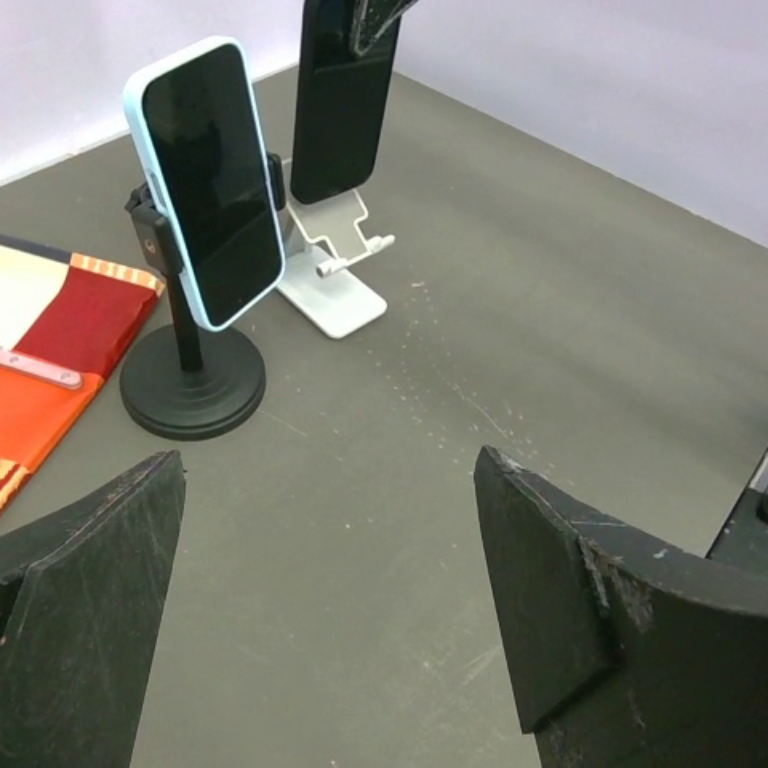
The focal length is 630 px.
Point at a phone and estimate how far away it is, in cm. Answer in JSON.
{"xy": [189, 104], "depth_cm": 30.3}
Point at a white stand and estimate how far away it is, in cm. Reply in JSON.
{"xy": [327, 244], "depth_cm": 49.6}
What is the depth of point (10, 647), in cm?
7.0
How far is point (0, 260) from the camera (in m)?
0.55
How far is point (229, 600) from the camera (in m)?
0.39
